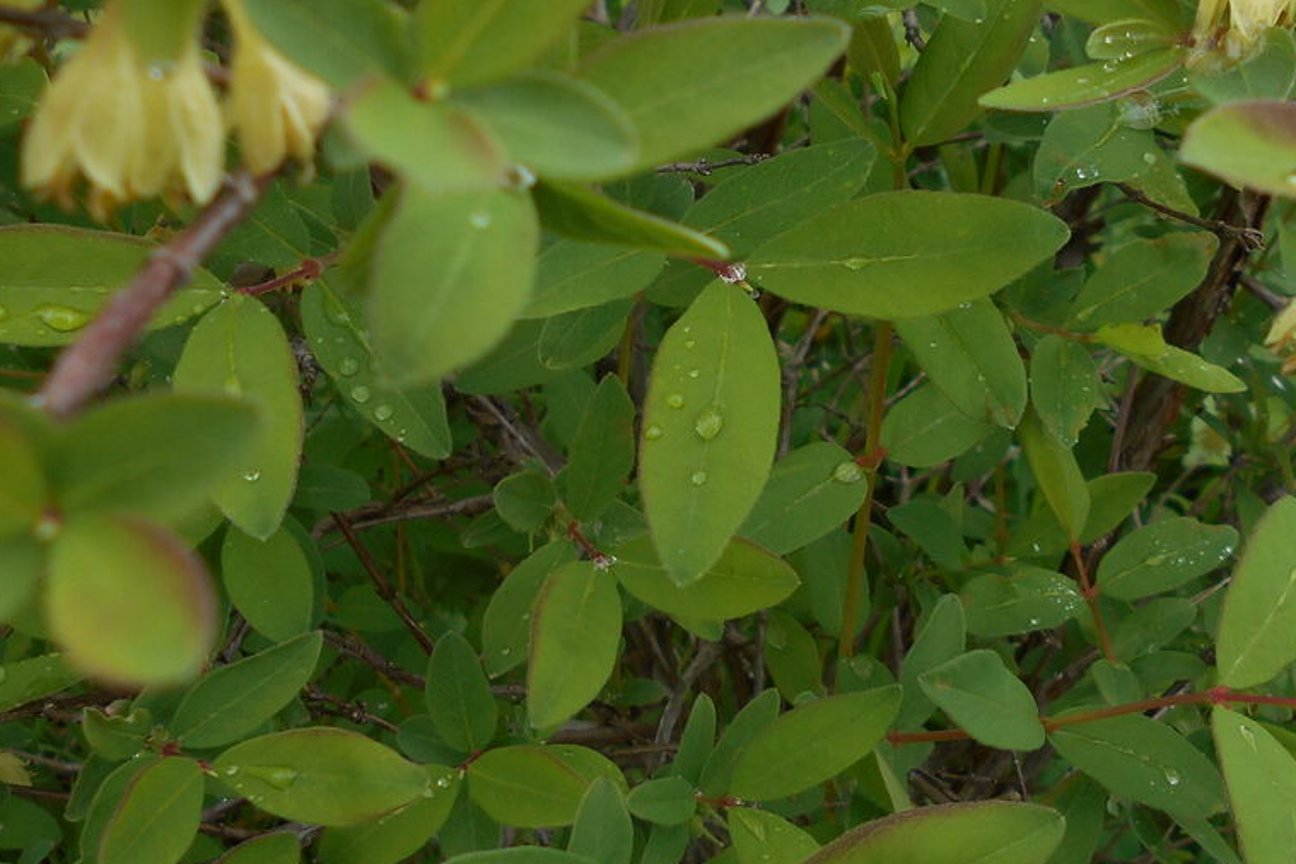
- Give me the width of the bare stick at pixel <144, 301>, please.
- 3 mm
